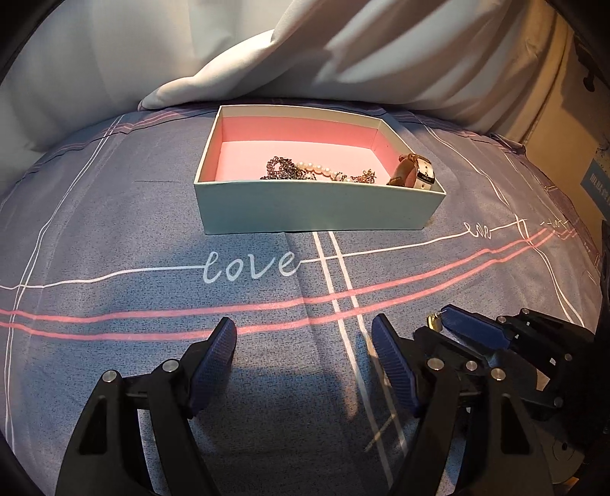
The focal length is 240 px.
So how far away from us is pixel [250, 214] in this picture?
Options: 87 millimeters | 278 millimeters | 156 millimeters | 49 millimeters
156 millimeters
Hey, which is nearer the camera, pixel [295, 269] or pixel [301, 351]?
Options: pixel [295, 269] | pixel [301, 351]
pixel [301, 351]
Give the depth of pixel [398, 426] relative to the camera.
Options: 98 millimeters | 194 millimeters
98 millimeters
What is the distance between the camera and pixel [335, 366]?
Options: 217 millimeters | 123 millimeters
123 millimeters
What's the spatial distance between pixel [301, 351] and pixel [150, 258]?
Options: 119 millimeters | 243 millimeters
119 millimeters
